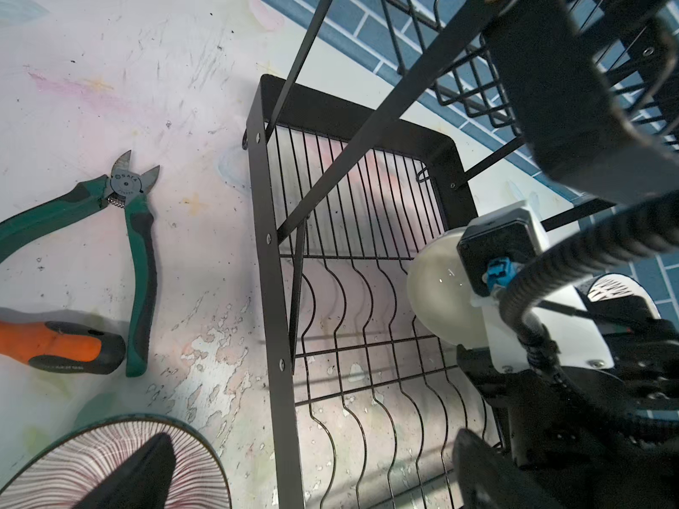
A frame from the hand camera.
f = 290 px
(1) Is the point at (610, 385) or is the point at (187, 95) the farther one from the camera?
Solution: the point at (187, 95)
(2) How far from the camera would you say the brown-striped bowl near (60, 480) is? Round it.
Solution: 13 centimeters
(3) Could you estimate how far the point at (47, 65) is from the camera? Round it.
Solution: 24 centimeters
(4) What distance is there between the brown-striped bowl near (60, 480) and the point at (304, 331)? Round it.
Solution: 18 centimeters
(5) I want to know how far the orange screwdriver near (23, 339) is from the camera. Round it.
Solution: 15 centimeters
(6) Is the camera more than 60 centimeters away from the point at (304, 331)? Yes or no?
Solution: no
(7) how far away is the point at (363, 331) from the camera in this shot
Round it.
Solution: 31 centimeters
